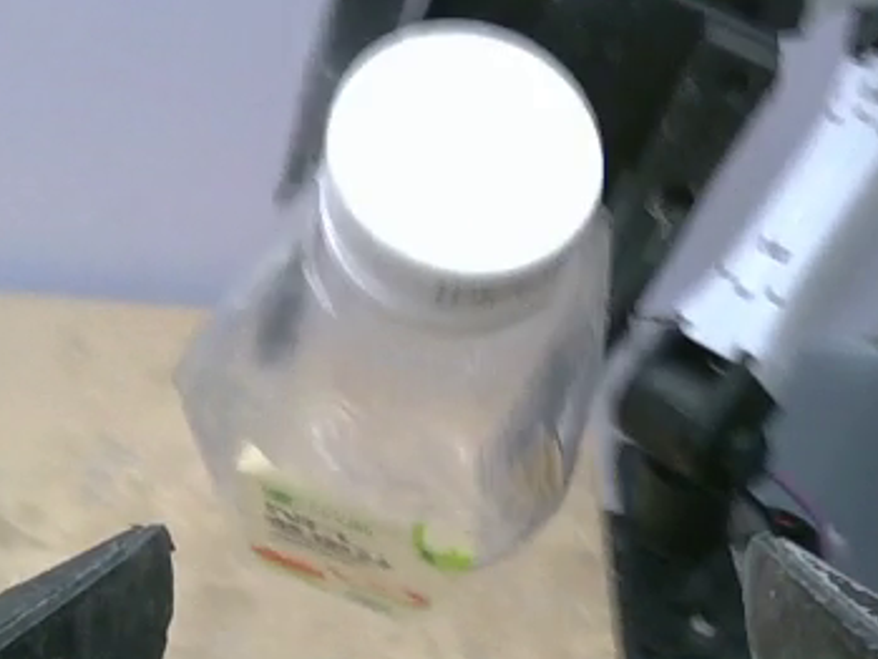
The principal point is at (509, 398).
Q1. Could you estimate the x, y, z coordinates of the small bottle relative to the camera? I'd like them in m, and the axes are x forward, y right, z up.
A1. (0.166, -0.020, 0.000)

